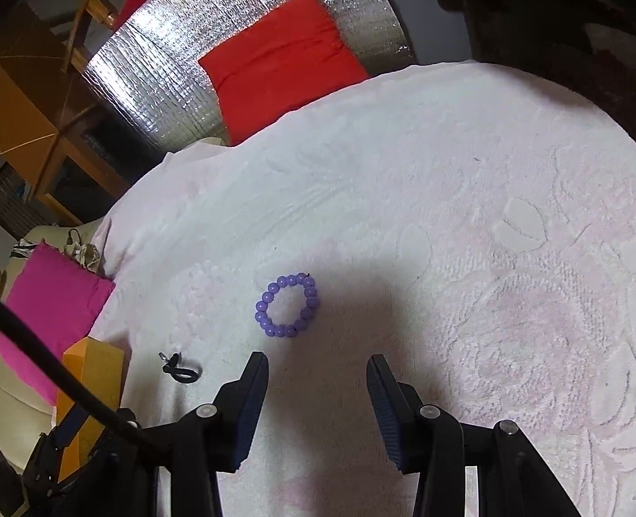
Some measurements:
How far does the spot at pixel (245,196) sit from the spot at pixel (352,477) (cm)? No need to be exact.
36 cm
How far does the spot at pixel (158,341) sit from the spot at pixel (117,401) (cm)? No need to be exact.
11 cm
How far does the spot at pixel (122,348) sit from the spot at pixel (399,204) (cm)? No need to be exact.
43 cm
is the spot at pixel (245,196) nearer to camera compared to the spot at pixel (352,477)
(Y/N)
N
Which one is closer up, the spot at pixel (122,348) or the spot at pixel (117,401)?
the spot at pixel (117,401)
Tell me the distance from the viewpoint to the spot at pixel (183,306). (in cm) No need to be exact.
30 cm
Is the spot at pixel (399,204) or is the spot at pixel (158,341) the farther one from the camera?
the spot at pixel (158,341)
